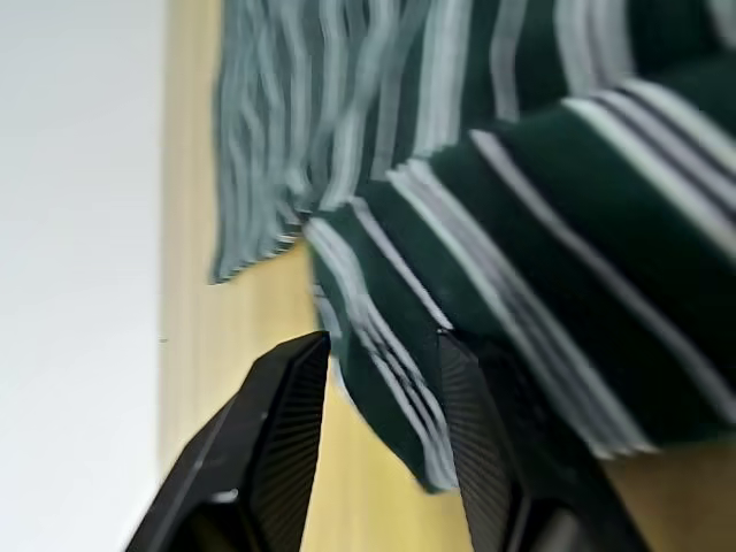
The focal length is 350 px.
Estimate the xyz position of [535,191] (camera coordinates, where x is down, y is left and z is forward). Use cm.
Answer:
(-2.5, -3.8, 8.2)

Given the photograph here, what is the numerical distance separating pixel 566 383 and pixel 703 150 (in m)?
0.053

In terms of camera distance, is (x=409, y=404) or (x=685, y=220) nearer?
(x=685, y=220)

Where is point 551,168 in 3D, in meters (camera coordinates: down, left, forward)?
(-0.030, -0.041, 0.080)

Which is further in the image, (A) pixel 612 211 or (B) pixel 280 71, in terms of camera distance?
(B) pixel 280 71

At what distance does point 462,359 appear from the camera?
78 millimetres

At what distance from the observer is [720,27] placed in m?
0.064

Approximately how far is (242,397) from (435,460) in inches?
2.78

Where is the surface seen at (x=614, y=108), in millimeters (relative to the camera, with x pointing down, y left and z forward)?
(-40, -51, 73)

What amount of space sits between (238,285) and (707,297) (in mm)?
265

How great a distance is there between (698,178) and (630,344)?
34 mm

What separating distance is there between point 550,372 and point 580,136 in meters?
0.054

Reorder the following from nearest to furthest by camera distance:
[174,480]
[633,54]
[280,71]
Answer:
[174,480] < [633,54] < [280,71]

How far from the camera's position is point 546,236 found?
0.267ft

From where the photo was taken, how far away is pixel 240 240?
0.264 metres

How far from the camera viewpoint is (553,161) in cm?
8.0

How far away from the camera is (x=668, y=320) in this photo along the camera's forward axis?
0.228ft

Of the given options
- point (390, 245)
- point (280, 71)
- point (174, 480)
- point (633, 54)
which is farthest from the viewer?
point (280, 71)

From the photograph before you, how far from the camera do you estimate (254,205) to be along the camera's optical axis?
0.240m

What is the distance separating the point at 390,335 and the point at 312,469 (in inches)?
1.91

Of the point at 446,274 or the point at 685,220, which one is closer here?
the point at 685,220

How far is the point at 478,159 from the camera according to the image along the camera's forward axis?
89 millimetres

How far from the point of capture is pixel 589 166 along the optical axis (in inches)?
2.98
